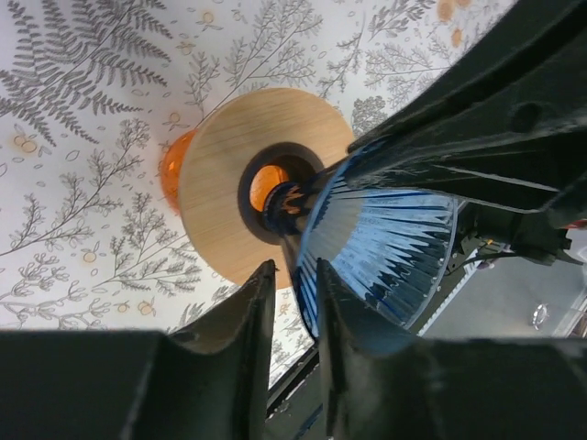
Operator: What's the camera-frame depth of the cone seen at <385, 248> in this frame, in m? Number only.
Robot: 0.203
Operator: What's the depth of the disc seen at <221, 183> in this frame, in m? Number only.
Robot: 0.190
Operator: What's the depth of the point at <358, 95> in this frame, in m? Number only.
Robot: 0.397
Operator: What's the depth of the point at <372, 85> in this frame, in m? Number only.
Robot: 0.404
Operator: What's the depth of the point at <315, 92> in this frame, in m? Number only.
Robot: 0.368
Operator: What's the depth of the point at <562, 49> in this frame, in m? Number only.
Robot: 0.087
